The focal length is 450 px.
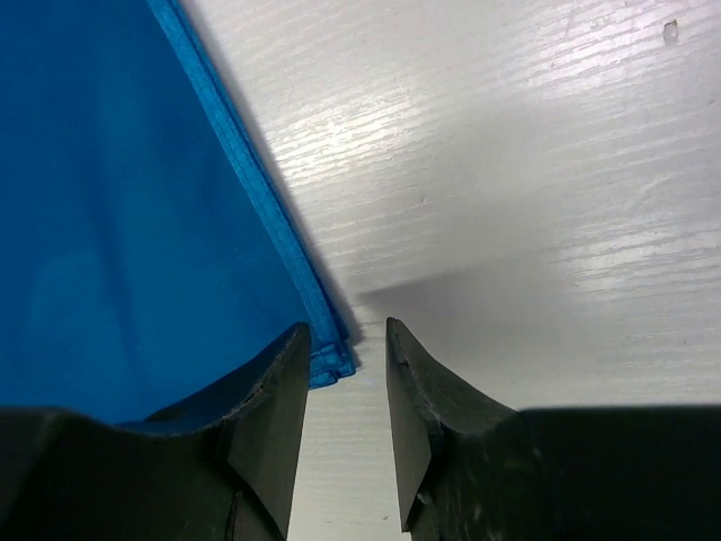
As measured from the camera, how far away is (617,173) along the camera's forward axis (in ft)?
0.429

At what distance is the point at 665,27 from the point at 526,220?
0.061 m

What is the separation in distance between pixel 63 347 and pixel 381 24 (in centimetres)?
21.1

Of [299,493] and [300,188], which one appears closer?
[300,188]

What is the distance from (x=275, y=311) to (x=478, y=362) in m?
0.080

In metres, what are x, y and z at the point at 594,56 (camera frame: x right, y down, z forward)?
(0.065, -0.061, 0.124)

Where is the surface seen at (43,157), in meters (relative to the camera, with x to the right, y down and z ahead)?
(-0.137, -0.050, 0.189)

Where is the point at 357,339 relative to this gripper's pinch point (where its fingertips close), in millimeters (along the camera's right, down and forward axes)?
(3, 6, 24)

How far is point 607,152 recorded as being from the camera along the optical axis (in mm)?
130

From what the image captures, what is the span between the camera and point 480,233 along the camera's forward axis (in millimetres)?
148

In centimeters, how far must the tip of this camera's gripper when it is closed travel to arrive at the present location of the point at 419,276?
3.3

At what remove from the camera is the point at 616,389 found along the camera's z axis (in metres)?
0.150

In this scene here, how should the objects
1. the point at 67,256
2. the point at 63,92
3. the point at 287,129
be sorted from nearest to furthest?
1. the point at 287,129
2. the point at 63,92
3. the point at 67,256

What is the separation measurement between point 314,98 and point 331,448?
0.142 metres

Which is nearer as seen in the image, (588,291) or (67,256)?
(588,291)

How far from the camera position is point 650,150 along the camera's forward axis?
12.6 centimetres

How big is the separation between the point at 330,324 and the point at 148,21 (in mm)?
127

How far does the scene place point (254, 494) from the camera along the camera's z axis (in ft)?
0.240

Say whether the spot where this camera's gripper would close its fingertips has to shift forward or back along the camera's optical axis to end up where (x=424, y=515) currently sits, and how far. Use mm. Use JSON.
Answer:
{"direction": "back", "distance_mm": 83}

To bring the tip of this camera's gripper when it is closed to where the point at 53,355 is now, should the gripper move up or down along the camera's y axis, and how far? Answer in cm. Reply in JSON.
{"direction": "down", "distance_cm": 2.3}

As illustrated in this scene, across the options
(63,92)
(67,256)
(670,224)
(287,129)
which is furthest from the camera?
(67,256)

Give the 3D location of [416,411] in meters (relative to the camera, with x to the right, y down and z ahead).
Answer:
(0.009, 0.023, 0.076)

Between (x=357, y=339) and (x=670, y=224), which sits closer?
(x=670, y=224)

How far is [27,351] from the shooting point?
23.1 centimetres

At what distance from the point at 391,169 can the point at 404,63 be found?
0.033 meters

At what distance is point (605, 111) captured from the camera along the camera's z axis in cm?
12.7

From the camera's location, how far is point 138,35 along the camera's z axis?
160 mm
